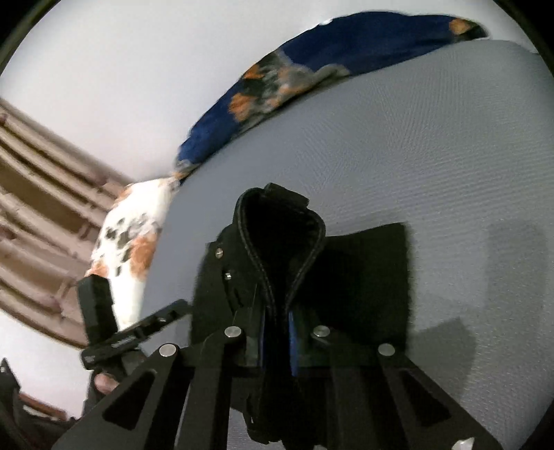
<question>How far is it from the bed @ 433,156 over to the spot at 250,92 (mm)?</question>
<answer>Looks like 415 mm.</answer>
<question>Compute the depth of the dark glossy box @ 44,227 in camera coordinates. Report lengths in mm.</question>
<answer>I can't spot any dark glossy box.</answer>
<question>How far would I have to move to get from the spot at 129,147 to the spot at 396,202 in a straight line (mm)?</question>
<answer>Somewhere around 1027 mm.</answer>
